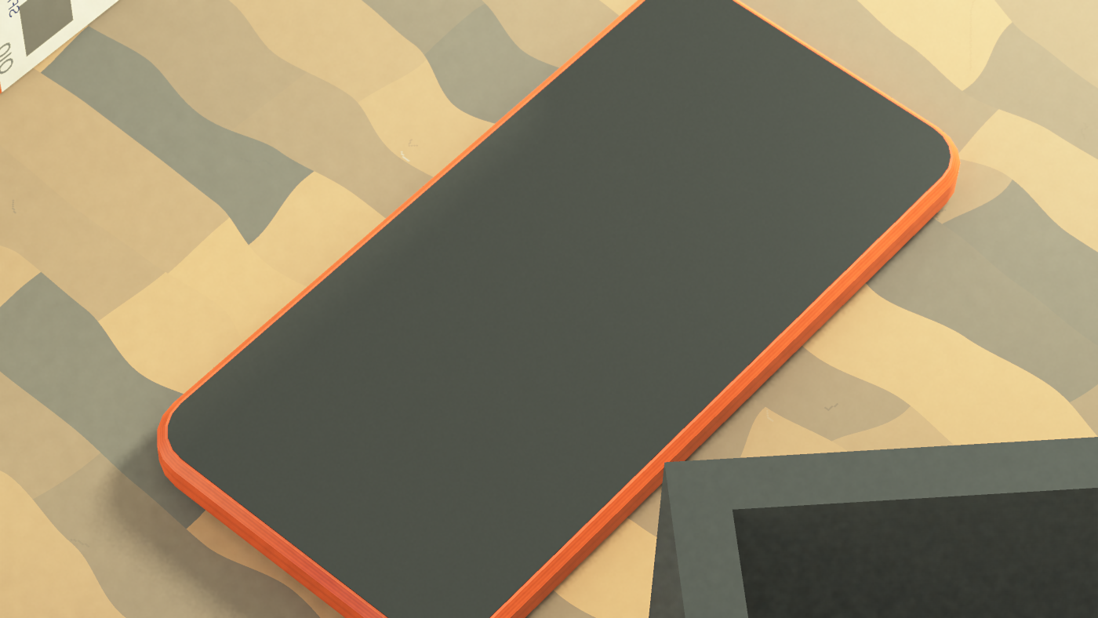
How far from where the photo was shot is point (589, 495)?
22.11 inches

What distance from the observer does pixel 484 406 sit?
0.57 metres

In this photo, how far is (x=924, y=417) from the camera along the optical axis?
0.58 meters

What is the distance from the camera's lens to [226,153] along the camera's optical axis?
61.6 centimetres

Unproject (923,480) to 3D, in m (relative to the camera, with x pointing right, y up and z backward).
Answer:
(0.057, -0.026, -0.485)

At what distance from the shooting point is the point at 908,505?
484 millimetres

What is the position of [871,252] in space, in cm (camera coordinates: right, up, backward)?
(6.0, 1.1, -59.6)

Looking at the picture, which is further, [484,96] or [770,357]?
[484,96]

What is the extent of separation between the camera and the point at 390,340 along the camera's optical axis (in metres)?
0.58

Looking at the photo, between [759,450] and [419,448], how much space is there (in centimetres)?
6.2

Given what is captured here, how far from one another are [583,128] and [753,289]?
0.160ft

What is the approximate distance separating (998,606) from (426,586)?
10.0 cm

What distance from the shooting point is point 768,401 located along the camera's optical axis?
0.58 metres

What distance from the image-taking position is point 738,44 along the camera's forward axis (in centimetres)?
62.6

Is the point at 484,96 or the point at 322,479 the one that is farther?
the point at 484,96

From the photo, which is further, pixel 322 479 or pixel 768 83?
pixel 768 83

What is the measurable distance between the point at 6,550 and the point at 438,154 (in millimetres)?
117

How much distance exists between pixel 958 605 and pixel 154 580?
142mm

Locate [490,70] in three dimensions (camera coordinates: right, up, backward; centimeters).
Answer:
(-1.1, 4.7, -63.1)

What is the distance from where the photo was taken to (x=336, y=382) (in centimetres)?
57.5

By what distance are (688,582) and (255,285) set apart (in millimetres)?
152
